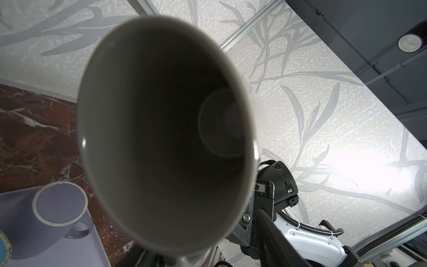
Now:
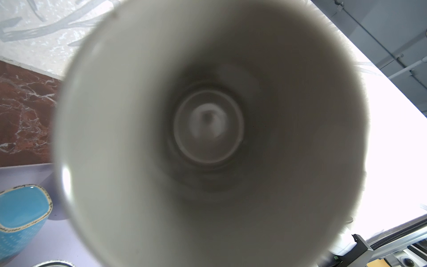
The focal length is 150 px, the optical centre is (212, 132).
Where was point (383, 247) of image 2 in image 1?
[370, 252]
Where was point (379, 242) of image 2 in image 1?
[366, 247]
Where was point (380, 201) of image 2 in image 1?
[365, 205]
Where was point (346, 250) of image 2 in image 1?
[337, 263]
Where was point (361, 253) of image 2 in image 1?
[352, 265]
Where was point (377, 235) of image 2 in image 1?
[364, 239]
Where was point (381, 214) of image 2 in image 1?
[367, 218]
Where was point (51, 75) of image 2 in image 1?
[21, 87]
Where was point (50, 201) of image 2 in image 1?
[9, 246]
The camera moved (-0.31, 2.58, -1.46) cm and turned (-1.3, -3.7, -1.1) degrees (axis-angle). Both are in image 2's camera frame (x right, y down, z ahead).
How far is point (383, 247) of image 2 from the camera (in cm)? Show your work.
Same point in image 1: (370, 252)
Lens distortion: small, but non-square pixels can throw off triangulation
Estimated depth ~ 54.9 cm
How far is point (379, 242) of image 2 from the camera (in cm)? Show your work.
Same point in image 1: (366, 247)
Lens distortion: small, but non-square pixels can throw off triangulation
Estimated depth ~ 55.9 cm
